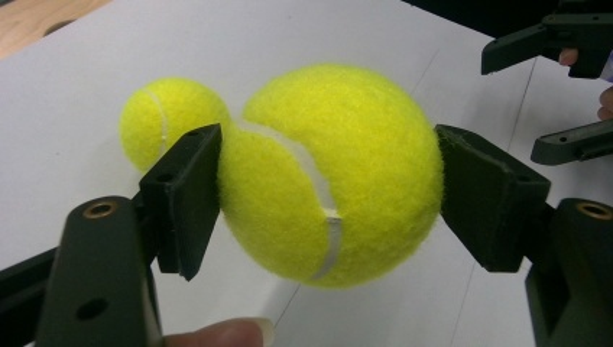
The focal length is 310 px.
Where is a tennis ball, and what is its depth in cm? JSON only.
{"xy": [330, 175], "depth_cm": 6.2}
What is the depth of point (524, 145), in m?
0.271
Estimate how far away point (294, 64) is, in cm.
29.0
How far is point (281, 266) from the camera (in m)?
0.072
